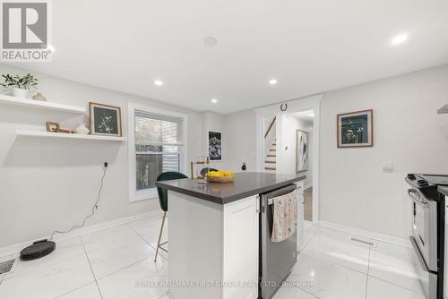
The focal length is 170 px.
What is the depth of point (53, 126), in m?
2.338
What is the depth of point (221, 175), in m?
1.638
